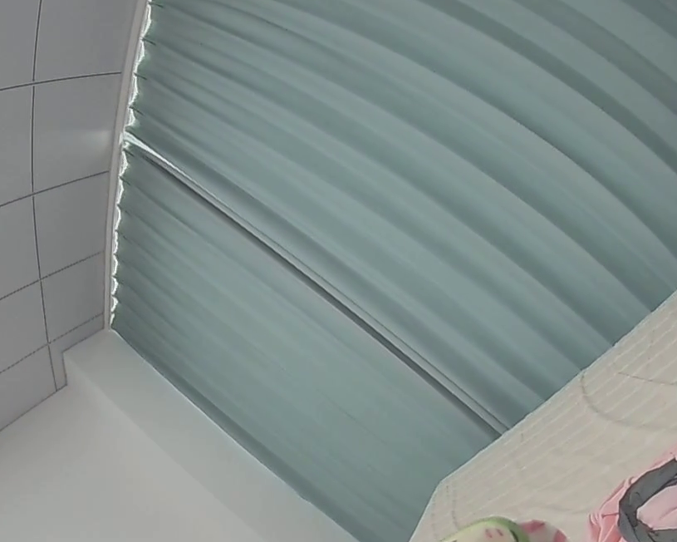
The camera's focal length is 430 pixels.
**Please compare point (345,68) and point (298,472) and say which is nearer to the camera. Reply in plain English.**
Point (345,68).

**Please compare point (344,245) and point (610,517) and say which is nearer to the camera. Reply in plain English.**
Point (610,517).

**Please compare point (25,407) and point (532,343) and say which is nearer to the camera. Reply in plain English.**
Point (532,343).

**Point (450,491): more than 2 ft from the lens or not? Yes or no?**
yes

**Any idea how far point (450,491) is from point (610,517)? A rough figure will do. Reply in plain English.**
Around 3 ft, point to point.

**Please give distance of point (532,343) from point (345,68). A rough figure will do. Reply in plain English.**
About 4 ft, straight-line.

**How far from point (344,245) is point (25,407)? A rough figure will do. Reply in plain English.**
I get 9 ft.

